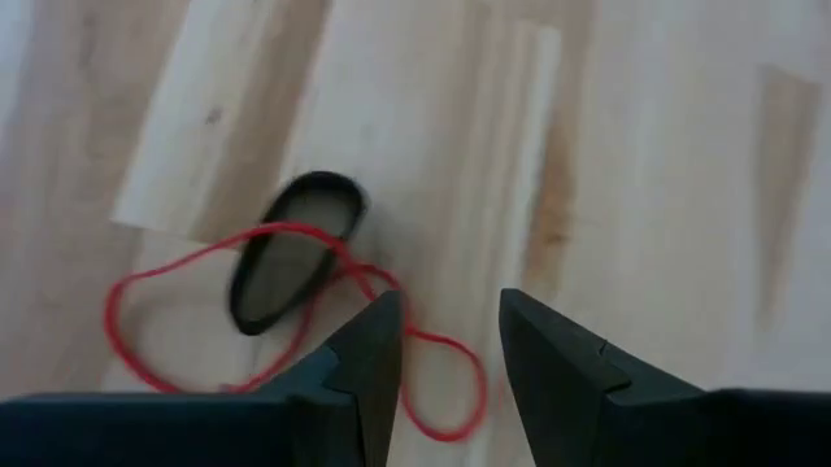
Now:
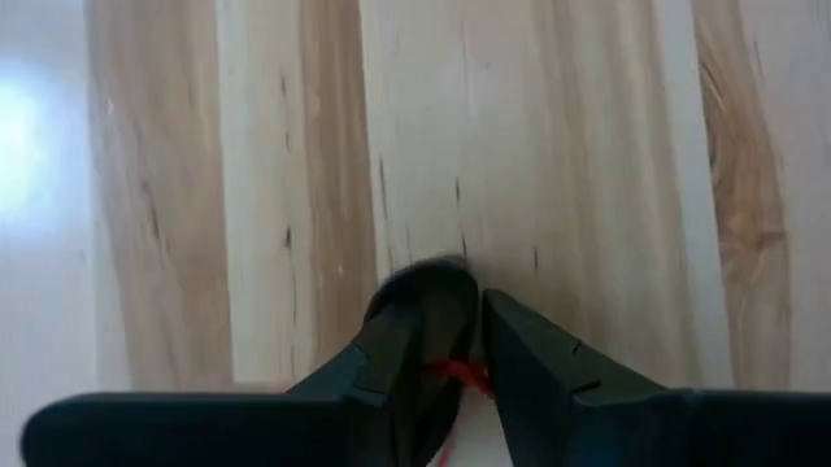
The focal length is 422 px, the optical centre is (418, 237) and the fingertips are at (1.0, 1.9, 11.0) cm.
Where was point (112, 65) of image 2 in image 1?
out of view
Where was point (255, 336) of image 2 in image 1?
[150, 185]
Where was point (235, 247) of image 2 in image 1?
[161, 105]
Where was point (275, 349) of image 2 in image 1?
[165, 200]
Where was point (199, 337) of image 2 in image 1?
[91, 170]
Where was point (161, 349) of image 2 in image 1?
[44, 168]
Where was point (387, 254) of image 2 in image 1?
[295, 160]
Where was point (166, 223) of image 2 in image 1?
[99, 59]
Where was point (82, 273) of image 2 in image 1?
out of view
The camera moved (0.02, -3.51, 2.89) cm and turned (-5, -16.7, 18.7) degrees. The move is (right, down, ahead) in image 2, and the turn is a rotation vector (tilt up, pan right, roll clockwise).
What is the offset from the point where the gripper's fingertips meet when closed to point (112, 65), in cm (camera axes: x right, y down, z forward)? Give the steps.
Same point in image 1: out of view, so can't triangulate
Depth by eye ~ 12.8 cm
Right of the camera = (x - centre x) * depth / focal length = (112 - 418) * 12.8 / 422 = -9.3 cm
Down from the camera = (y - centre y) * depth / focal length = (65 - 237) * 12.8 / 422 = -5.2 cm
Offset = (right, down, depth) - fingertips = (-9.3, -5.2, 12.8) - (1.0, 1.9, 11.0) = (-10.3, -7.1, 1.8) cm
Between the fingers? no
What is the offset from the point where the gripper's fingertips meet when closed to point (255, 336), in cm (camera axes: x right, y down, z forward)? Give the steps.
Same point in image 1: (150, 185)
Lens distortion: small
Corrected for the turn = (150, 185) rotated by (5, 16.7, -18.7) degrees = (289, 217)
Parallax in y = 217 - 336 = -119 px
Pixels from centre = 217 - 237 = -20 px
Depth = (focal length * move down - pixels from centre * move ahead) / parallax = (422 * (-3.51) - (-20) * 2.89) / (-119) = (-1481.22 - (-57.8)) / (-119) = -1423.42 / (-119) = 12.0 cm
Right of the camera = (x - centre x) * depth / focal length = (255 - 418) * 12.0 / 422 = -4.6 cm
Down from the camera = (y - centre y) * depth / focal length = (336 - 237) * 12.0 / 422 = 2.8 cm
Offset = (right, down, depth) - fingertips = (-4.6, 2.8, 12.0) - (1.0, 1.9, 11.0) = (-5.6, 0.9, 1.0) cm
Between the fingers? no
